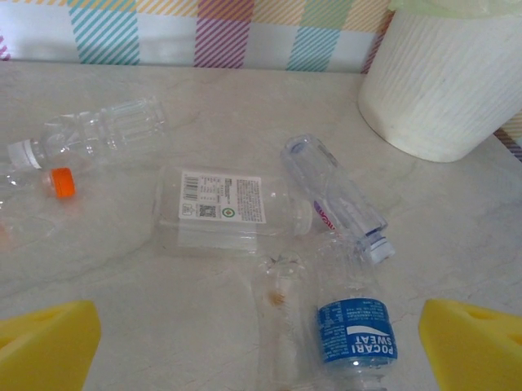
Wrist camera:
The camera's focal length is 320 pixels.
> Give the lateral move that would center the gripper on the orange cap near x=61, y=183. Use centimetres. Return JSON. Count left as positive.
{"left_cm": 19.5}
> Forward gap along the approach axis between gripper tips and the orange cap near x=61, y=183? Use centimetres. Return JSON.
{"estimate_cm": 22.3}
